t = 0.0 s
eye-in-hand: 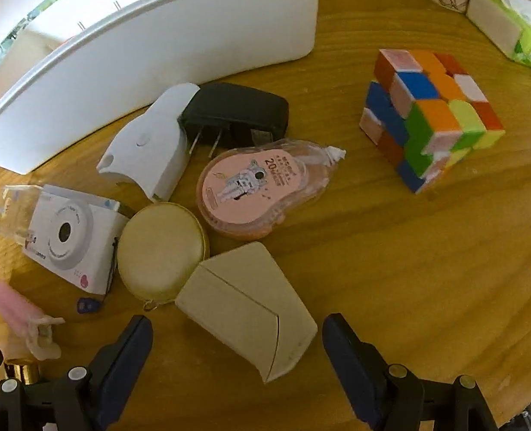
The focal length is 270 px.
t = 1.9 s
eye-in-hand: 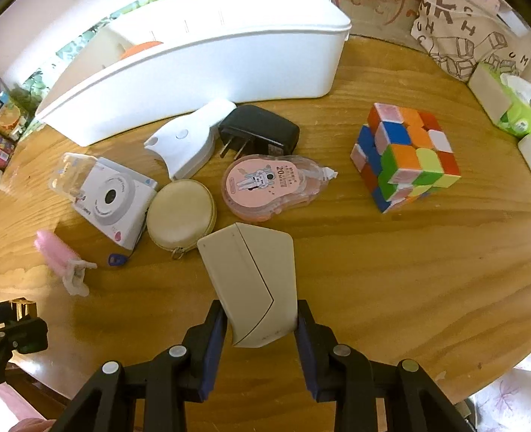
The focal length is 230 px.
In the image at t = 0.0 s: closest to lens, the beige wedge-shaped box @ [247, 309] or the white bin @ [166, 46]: beige wedge-shaped box
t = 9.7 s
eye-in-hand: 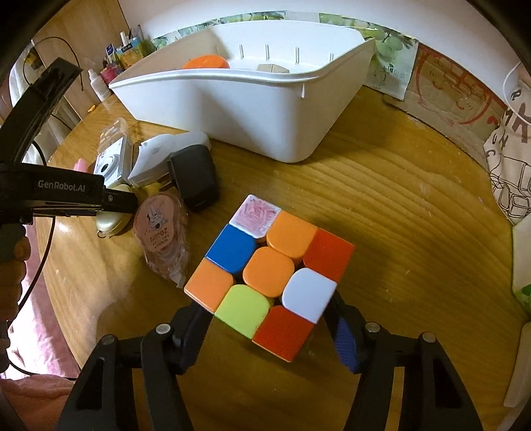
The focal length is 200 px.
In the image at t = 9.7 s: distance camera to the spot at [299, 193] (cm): 16
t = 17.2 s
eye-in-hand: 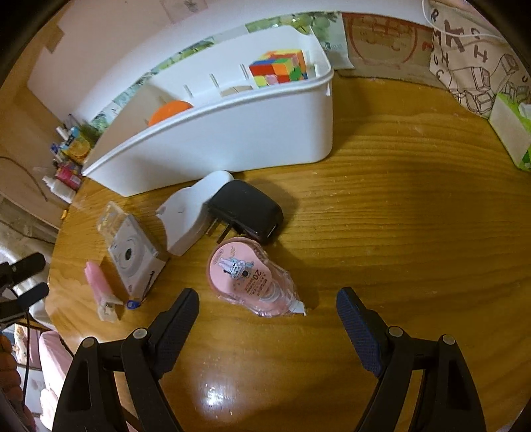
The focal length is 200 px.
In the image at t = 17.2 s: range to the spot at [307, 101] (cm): 11
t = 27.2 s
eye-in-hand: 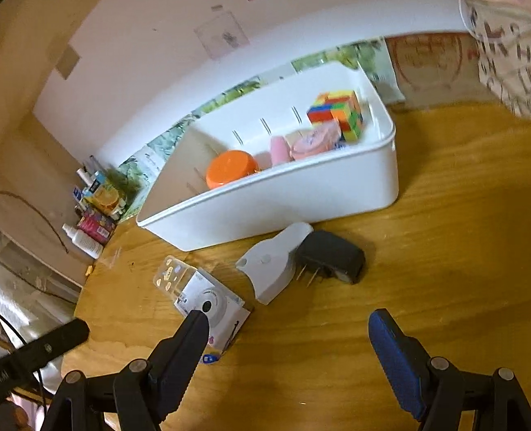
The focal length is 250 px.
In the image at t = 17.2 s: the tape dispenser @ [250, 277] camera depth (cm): 14
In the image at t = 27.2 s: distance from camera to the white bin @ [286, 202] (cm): 24
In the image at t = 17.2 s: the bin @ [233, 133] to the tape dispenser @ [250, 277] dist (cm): 11
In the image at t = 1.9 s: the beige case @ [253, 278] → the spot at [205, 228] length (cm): 6
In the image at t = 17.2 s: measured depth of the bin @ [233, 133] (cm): 14
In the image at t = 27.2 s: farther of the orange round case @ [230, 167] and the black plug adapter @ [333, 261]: orange round case
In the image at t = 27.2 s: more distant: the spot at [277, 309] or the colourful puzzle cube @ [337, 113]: colourful puzzle cube @ [337, 113]
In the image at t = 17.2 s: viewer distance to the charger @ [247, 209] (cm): 15
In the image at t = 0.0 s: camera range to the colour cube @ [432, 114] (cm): 9
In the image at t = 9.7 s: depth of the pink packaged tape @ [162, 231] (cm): 14
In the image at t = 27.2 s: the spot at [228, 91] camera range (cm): 42
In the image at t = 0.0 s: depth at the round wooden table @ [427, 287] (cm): 12
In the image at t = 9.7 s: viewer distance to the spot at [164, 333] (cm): 7
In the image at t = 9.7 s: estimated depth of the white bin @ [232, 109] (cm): 13
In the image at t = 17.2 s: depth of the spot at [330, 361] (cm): 12
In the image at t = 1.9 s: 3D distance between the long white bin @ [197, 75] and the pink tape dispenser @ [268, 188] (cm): 12
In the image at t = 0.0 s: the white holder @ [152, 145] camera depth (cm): 14
